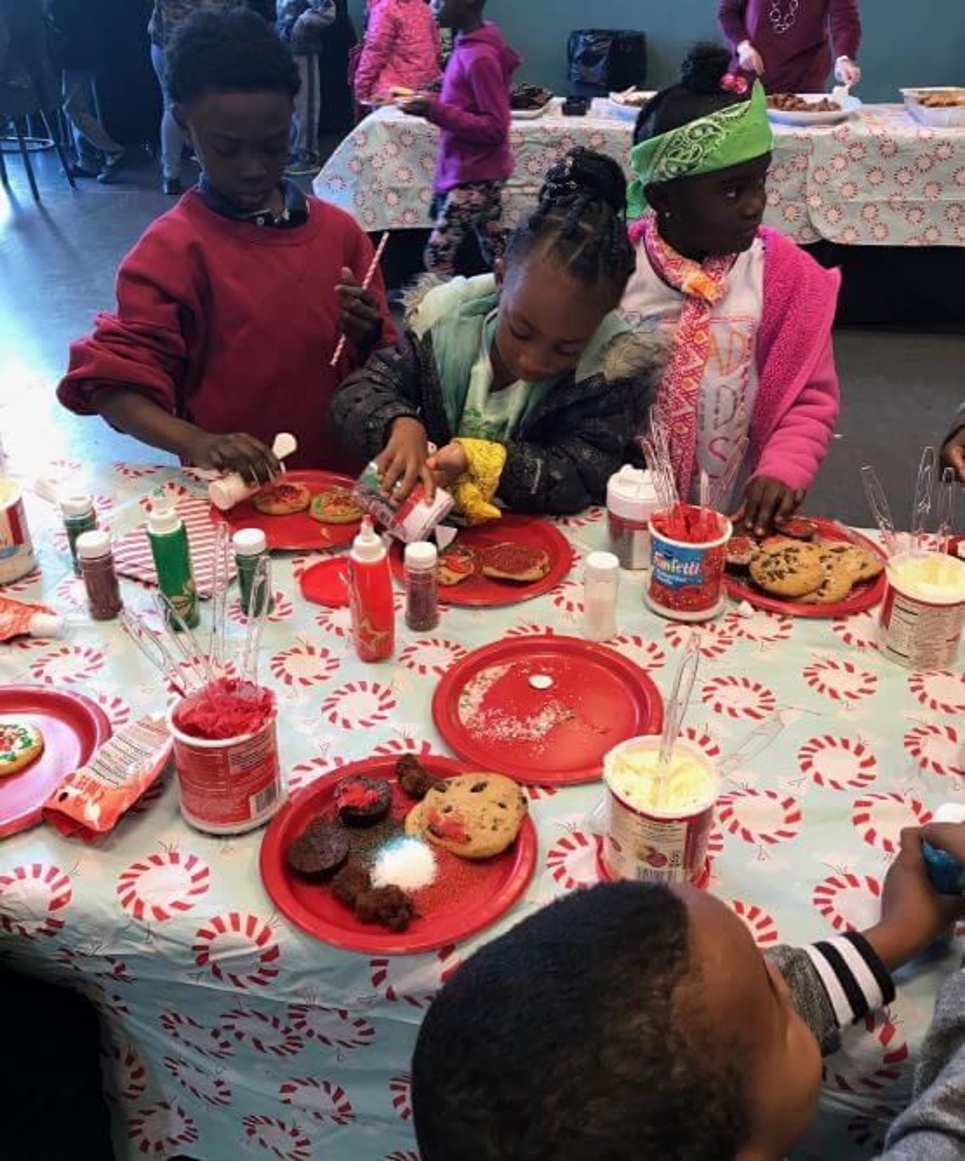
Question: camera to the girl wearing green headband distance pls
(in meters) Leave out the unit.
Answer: 1.86

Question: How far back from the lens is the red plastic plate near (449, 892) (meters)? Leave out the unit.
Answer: 1.26

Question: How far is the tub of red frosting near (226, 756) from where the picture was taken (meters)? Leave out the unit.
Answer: 1.27

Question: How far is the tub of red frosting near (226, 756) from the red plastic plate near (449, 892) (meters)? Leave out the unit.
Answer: 0.21

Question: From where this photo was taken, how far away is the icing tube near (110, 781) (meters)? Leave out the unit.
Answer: 1.32

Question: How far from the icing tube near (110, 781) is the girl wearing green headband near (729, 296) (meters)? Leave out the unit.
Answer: 0.96

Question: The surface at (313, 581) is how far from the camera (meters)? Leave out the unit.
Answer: 1.66

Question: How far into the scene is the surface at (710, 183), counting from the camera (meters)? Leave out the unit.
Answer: 1.76

